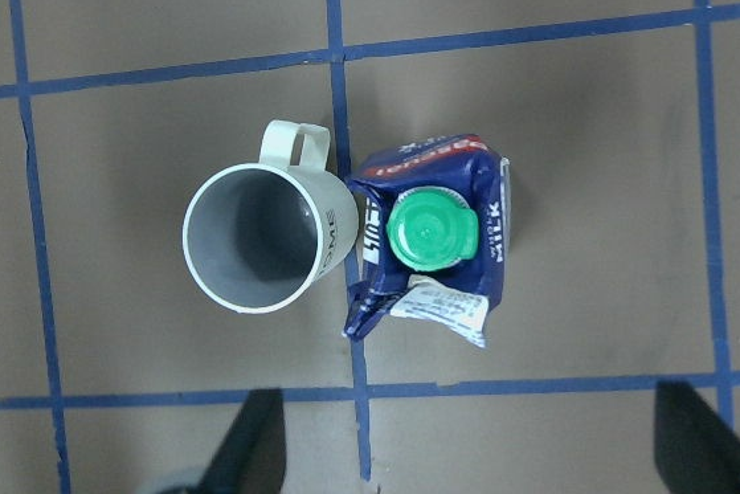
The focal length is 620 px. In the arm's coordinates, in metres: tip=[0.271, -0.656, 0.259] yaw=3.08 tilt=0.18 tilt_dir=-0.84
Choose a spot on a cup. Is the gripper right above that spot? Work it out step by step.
Cup: pixel (272, 223)
Spot straight below the gripper: (476, 337)
Offset right in the picture ≈ -0.151 m
Offset up in the picture ≈ 0.032 m
Picture right, in the arm's axes = (cos(yaw), sin(yaw)) = (cos(3.08), sin(3.08)) = (-0.998, 0.062)
Picture up, in the arm's axes = (-sin(yaw), cos(yaw)) = (-0.062, -0.998)
Move = offset right × picture right + offset up × picture up = -0.151 × (-0.998, 0.062) + 0.032 × (-0.062, -0.998) = (0.149, -0.041) m
New position = tip + move = (0.271, -0.656) + (0.149, -0.041) = (0.420, -0.697) m
Distance to move = √(0.149² + (-0.041)²) = 0.155 m
Lined up (within 0.02 m)? 0.155 ≥ 0.02, so no
